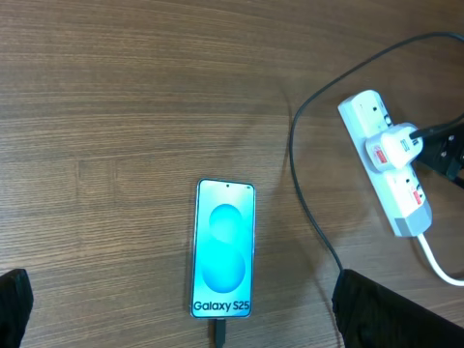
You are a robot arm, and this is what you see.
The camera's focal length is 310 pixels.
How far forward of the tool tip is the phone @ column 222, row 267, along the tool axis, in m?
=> 0.188
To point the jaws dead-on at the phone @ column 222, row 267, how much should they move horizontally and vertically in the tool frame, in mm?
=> 39 to the right / 165 down
